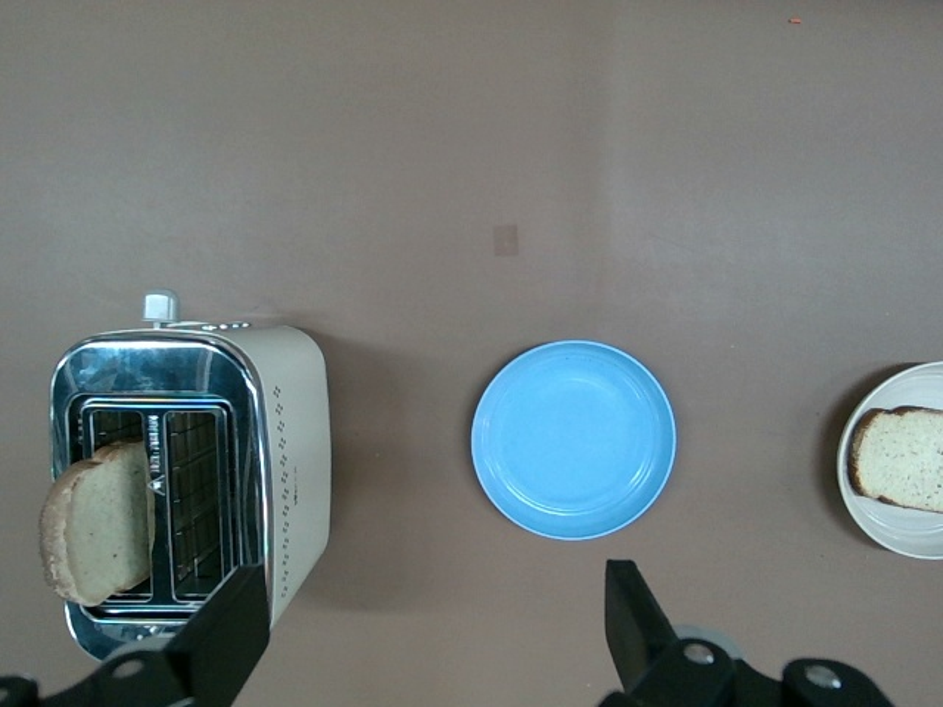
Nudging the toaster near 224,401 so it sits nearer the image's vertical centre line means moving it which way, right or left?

right

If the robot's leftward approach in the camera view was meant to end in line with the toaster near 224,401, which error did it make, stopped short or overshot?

stopped short

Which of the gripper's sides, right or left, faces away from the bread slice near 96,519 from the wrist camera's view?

right

